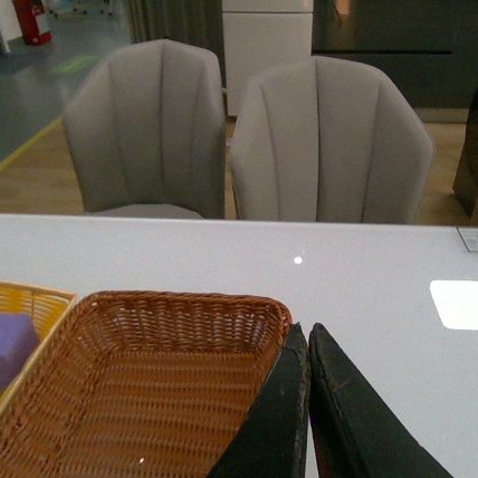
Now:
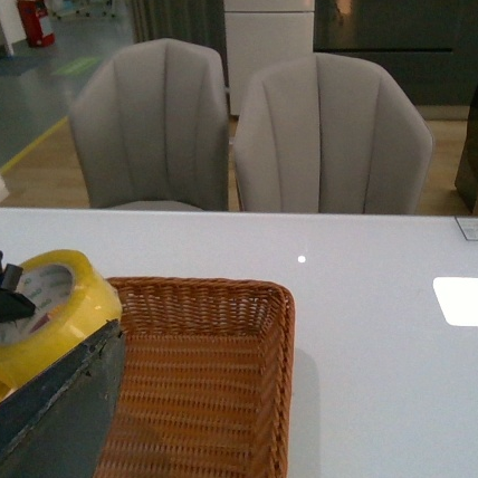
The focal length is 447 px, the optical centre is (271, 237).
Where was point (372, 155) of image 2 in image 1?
[371, 161]
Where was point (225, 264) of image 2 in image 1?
[220, 274]
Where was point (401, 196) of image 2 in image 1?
[401, 202]
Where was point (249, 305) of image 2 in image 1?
[245, 321]
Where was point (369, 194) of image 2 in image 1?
[368, 200]
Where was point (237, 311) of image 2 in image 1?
[232, 327]
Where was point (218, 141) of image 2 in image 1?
[215, 143]
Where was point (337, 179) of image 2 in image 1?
[336, 184]
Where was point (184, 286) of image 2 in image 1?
[178, 301]
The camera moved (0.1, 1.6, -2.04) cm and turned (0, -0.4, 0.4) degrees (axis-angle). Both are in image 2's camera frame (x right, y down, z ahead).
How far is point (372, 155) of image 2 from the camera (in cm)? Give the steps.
Same point in image 1: (371, 161)
Lens distortion: small
Corrected for the turn = (371, 161) rotated by (0, 0.4, -0.4) degrees = (374, 160)
Shift in y = 160 - 155 = 5 px, too small to triangulate
Depth ≈ 105.9 cm
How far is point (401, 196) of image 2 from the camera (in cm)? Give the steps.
Same point in image 1: (401, 202)
Lens distortion: small
Corrected for the turn = (401, 202) rotated by (0, 0.4, -0.4) degrees = (404, 201)
Shift in y = 201 - 196 = 5 px, too small to triangulate
Depth ≈ 105.8 cm
